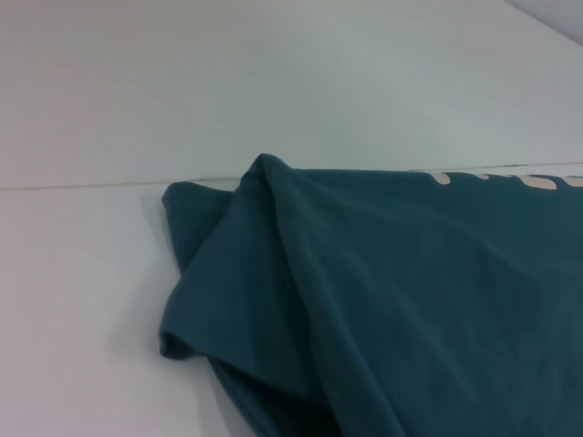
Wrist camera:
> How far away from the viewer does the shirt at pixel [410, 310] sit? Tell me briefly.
I'd say 296 millimeters.
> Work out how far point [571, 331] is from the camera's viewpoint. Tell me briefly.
It's 323 millimeters away.
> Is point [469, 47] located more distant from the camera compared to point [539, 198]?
Yes
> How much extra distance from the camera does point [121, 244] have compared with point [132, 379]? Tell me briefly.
59 millimeters farther.
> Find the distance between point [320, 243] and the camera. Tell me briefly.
Its depth is about 309 millimeters.
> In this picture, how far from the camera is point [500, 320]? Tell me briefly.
Roughly 315 millimeters.
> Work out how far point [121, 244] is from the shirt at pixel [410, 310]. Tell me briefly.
Around 156 millimeters, point to point.
